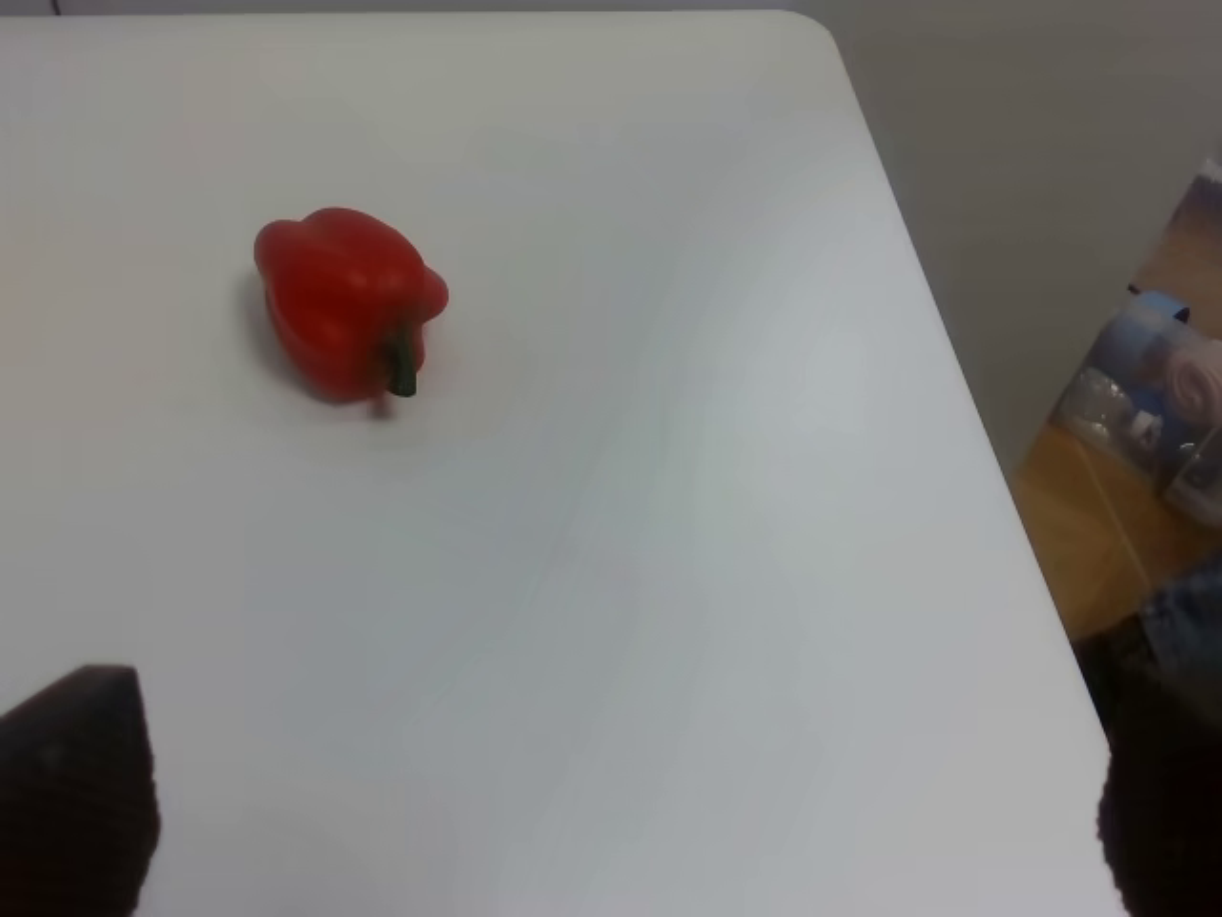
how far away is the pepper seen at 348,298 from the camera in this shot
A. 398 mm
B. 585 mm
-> A
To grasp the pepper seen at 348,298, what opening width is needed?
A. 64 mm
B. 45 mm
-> A
